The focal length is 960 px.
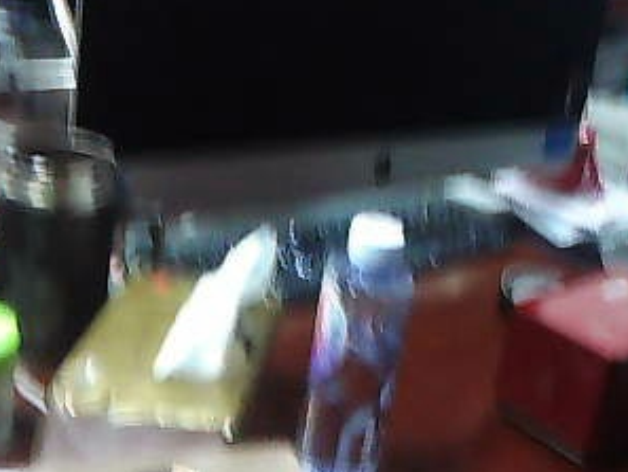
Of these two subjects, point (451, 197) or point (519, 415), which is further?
point (451, 197)

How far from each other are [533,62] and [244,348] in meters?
0.566

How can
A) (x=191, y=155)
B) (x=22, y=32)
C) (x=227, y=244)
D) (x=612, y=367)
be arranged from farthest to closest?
(x=22, y=32) → (x=227, y=244) → (x=191, y=155) → (x=612, y=367)

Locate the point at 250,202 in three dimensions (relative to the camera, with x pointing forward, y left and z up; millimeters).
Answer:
(875, 57, 31)

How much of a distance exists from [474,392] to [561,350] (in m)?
0.114

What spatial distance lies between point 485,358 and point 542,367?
0.136 metres

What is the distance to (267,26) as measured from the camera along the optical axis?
80.6cm

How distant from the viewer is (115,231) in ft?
2.385

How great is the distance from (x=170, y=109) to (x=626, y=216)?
2.096 feet

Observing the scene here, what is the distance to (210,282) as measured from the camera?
61.4 centimetres

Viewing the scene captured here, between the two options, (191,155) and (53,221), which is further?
(191,155)

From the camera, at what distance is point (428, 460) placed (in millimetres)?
683

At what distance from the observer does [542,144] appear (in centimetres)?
110.6

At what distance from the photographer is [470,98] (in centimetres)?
99.4

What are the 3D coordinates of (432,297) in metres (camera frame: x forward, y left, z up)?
(0.933, -0.115, -0.060)

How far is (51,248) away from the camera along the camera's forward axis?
0.694m

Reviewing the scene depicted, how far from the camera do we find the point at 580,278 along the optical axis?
1.027m

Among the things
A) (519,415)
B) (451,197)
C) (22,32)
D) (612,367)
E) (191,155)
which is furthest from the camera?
(22,32)

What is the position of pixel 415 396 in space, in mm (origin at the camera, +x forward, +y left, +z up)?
(760, -80, -126)

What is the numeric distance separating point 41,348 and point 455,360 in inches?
12.96

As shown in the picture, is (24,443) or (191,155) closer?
(24,443)

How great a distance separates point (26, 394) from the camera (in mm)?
699

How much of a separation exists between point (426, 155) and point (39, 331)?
0.439 m
